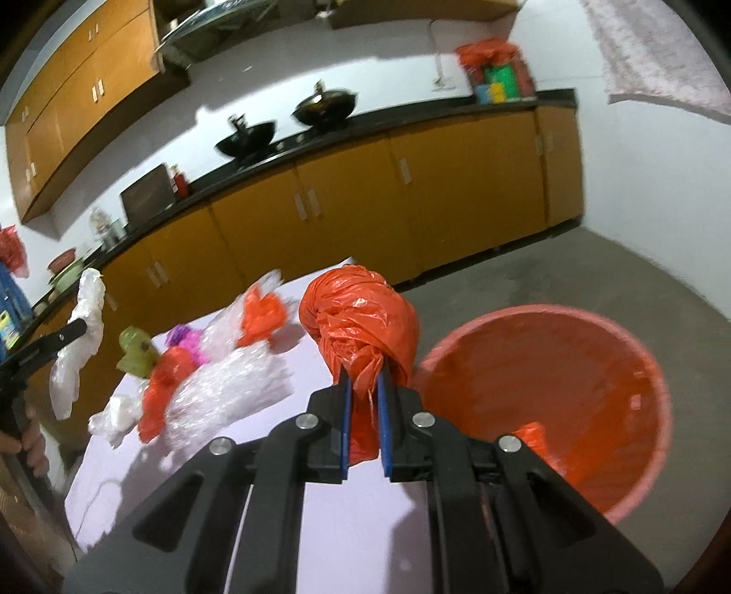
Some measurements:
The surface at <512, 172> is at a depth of 109.9 cm.
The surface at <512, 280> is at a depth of 114.9 cm.
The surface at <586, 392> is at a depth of 26.9 cm.
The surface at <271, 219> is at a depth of 104.5 cm.
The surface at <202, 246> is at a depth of 103.3 cm.
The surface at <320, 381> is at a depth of 30.9 cm.
